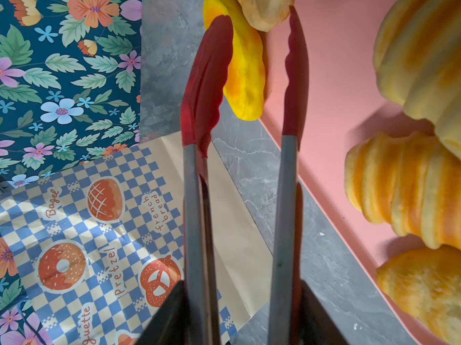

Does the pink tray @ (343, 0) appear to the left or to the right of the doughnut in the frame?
Right
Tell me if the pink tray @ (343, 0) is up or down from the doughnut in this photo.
Up
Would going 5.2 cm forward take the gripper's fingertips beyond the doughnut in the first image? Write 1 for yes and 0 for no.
0
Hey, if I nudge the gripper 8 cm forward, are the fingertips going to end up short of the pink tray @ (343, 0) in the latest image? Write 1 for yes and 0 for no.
1
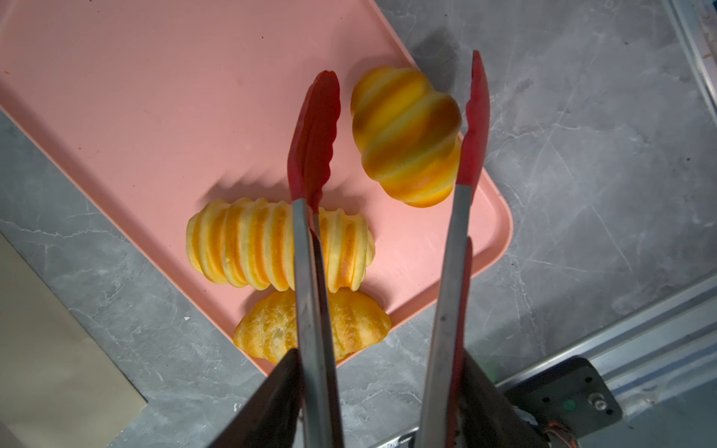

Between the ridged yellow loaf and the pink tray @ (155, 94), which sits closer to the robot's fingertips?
The ridged yellow loaf
